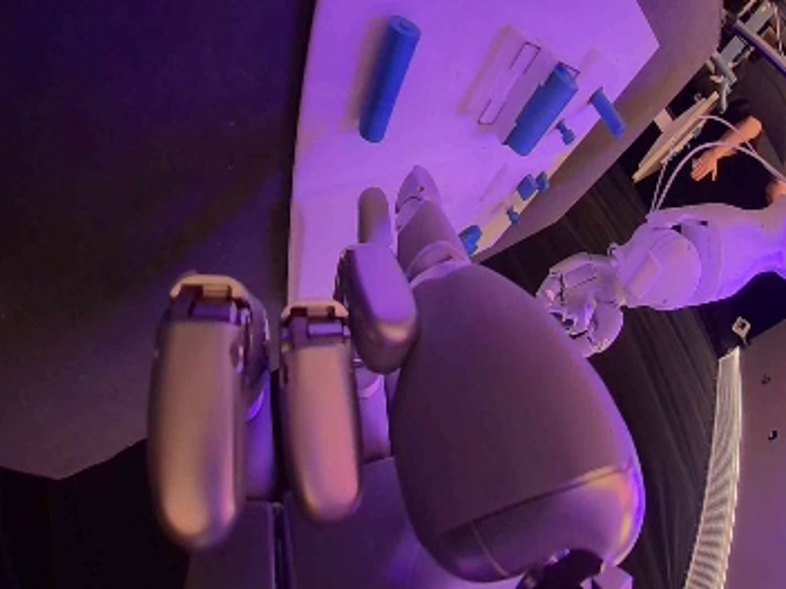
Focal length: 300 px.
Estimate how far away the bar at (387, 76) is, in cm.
11.8
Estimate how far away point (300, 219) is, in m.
0.178
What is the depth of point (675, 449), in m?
1.378
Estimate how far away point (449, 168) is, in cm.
24.4
